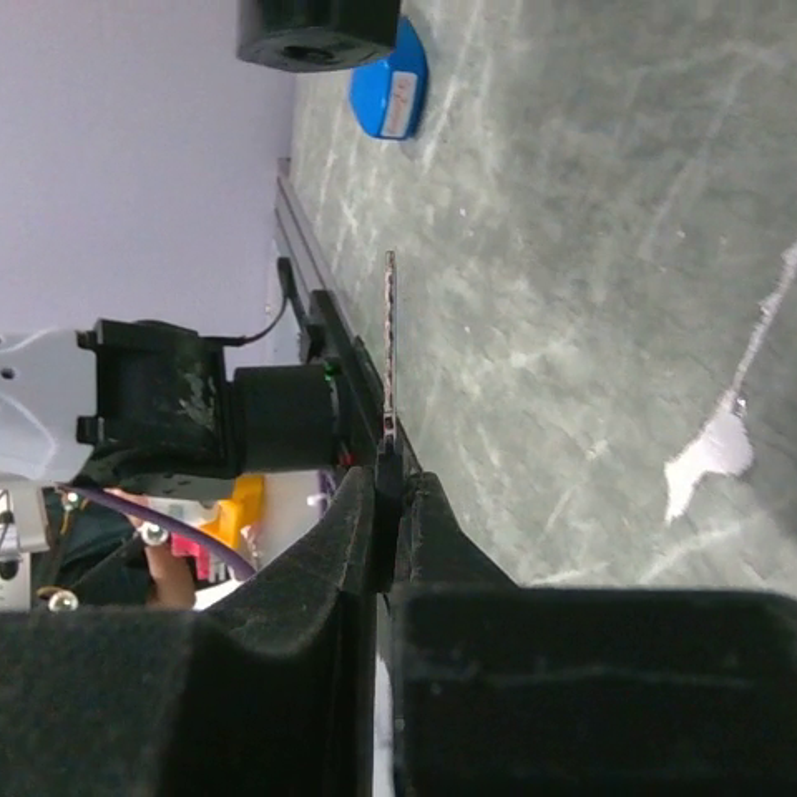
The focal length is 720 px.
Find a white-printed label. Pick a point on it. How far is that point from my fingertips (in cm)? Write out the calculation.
Where the fingertips would meet: pixel (401, 486), depth ~ 14.9 cm
White-printed label: pixel (404, 82), depth ~ 29.9 cm
Ahead = object depth - fingertip depth = 29.9 - 14.9 = 15.0 cm
Right of the fingertips ~ -0.5 cm
Down from the fingertips ~ -14.9 cm
Straight-line distance = sqrt(ahead**2 + right**2 + down**2) = sqrt(15.0**2 + (-0.5)**2 + (-14.9)**2) = 21.1 cm
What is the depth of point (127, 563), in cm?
146.8
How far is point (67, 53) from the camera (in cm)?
52.8
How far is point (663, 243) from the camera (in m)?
0.17
